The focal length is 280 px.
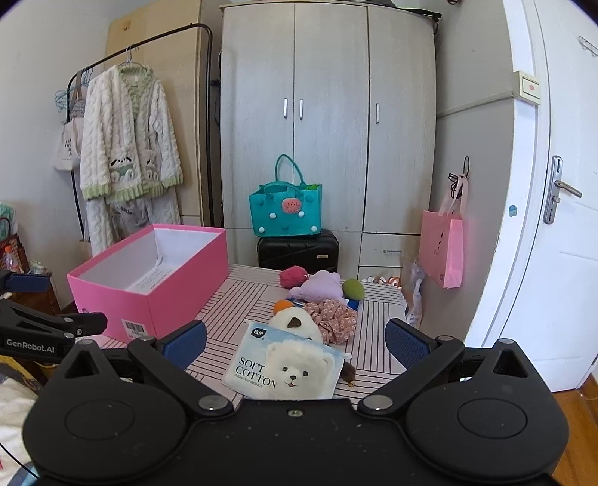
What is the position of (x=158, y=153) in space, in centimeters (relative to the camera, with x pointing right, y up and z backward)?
(-67.4, 53.0, -119.2)

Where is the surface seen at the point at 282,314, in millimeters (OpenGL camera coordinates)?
(-16, -75, -377)

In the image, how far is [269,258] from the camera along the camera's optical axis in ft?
3.941

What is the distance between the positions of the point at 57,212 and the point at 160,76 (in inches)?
38.49

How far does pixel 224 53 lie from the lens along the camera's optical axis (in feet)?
3.410

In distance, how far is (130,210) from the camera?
1434mm

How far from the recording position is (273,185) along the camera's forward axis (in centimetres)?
113.0

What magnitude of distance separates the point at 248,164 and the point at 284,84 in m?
0.425

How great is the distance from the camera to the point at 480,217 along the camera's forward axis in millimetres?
788

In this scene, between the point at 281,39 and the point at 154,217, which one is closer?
the point at 281,39

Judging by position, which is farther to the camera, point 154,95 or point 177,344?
point 154,95

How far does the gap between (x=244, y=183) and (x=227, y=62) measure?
62.6cm

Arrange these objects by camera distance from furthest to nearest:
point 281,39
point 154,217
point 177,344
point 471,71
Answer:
point 154,217
point 281,39
point 471,71
point 177,344

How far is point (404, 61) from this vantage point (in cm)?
100.4

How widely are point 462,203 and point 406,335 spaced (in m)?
1.028

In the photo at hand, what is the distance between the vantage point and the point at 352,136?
118.5 centimetres

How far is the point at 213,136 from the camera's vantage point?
1434 mm

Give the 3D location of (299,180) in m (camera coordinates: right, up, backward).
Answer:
(0.024, 0.376, -1.285)

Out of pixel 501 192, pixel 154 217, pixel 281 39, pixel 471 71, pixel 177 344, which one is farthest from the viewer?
pixel 154 217

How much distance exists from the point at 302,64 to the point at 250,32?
32.0 centimetres

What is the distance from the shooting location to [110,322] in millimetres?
371

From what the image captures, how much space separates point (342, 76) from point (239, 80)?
482 millimetres

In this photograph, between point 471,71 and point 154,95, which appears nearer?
point 471,71
